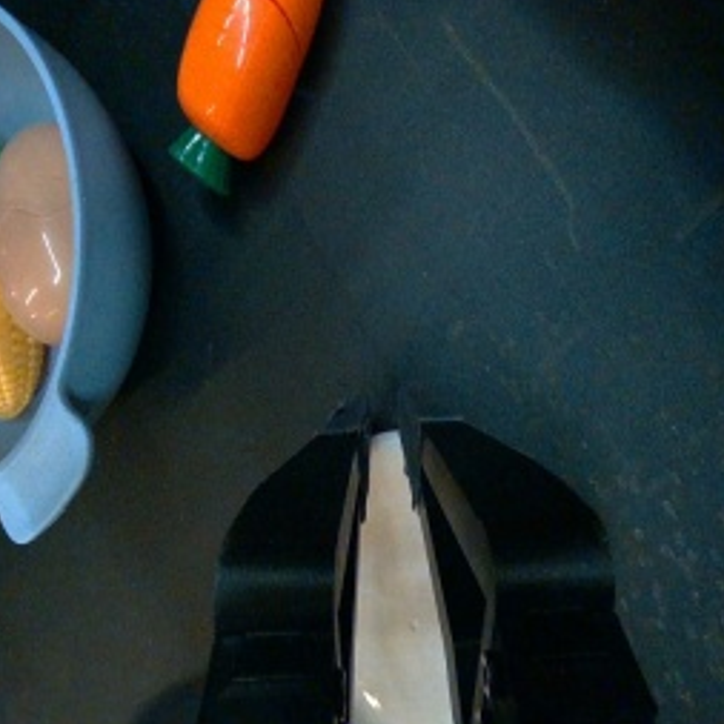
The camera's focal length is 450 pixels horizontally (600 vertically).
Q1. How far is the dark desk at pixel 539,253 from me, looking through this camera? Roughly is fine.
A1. 150 millimeters

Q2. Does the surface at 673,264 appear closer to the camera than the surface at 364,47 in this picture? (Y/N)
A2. Y

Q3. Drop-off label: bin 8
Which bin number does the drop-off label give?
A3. Bin 8

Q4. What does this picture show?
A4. A robot gripper points over a dark surface, with an orange toy carrot and a blue bowl of toy food nearby.

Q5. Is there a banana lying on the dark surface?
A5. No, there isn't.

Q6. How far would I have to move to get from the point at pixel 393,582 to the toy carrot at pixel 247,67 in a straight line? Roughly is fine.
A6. 138 millimeters

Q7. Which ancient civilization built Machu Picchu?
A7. The Inca civilization built Machu Picchu.

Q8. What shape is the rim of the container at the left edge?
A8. The rim is curved, with a handle-like tab sticking out.

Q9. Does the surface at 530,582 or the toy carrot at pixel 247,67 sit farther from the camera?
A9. the toy carrot at pixel 247,67

